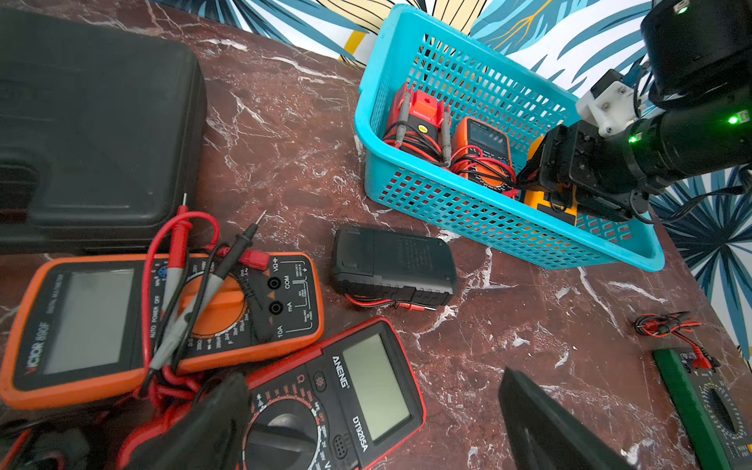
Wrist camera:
Q: Where's the teal basket at (x=424, y=54) relative to the claw, left or right?
A: Right.
Q: Looking at the image, how far left or right of the fingertips is the red-framed multimeter at (x=338, y=407)?
A: Left 2.7cm.
Q: how far forward must the claw go to be level with the teal basket at (x=424, y=54)
A: 37.5cm.
Q: Find the gripper-frame vertical offset from the pointing axis to the red-framed multimeter at (x=338, y=407).
A: Down 10.1cm.
